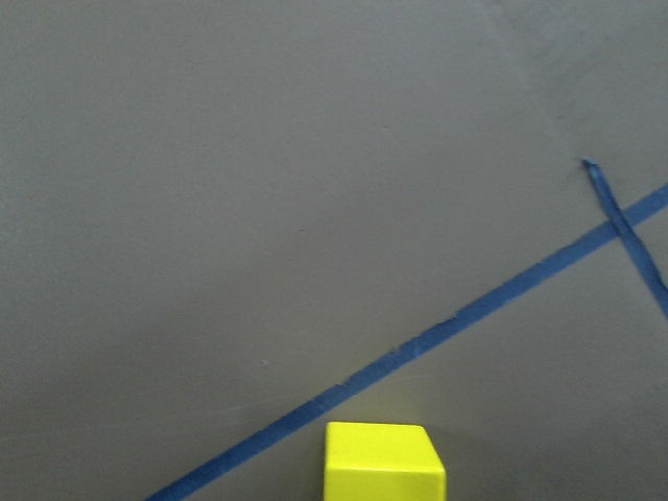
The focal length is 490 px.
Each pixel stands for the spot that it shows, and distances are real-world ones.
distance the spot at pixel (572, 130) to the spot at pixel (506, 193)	5cm
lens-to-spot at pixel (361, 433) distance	23cm
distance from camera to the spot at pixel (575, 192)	25cm
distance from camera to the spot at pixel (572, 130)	25cm
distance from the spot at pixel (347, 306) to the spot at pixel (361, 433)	6cm
